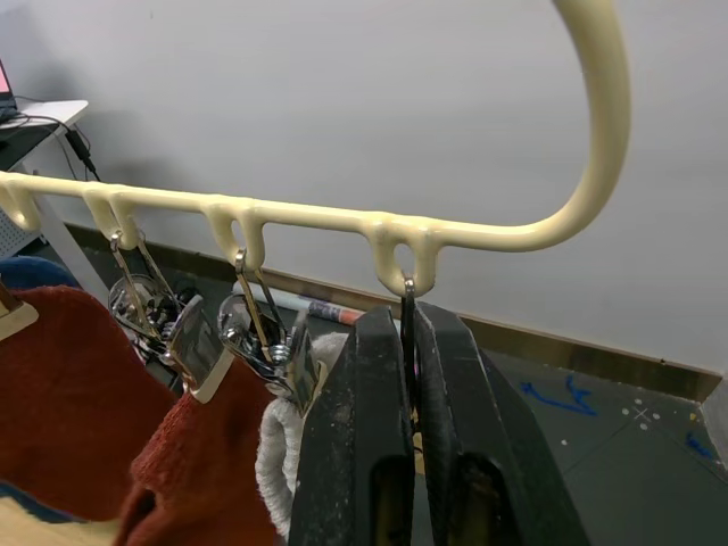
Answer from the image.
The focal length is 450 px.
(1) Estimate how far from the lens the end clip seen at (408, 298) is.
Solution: Approximately 0.097 m.
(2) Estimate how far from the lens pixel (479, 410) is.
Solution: Approximately 0.066 m.
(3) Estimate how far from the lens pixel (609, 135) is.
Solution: Approximately 0.080 m.
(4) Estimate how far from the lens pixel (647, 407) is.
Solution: Approximately 0.964 m.
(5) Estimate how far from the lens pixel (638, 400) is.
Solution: Approximately 0.976 m.
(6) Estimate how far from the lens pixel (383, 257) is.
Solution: Approximately 0.101 m.
